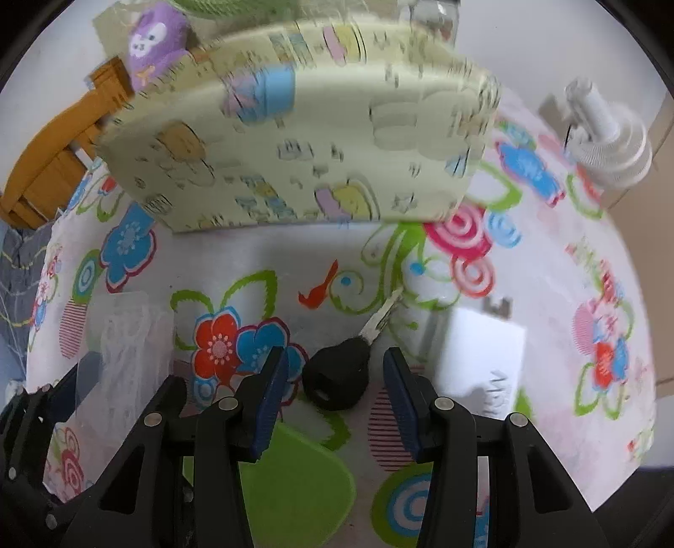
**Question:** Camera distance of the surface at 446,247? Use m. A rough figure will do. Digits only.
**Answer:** 0.15

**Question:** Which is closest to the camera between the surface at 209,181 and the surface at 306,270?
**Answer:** surface at 209,181

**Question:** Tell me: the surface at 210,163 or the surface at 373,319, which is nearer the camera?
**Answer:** surface at 210,163

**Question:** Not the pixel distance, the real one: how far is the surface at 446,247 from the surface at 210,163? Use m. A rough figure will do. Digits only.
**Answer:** 0.14

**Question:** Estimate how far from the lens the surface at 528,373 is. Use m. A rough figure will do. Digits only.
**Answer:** 0.12

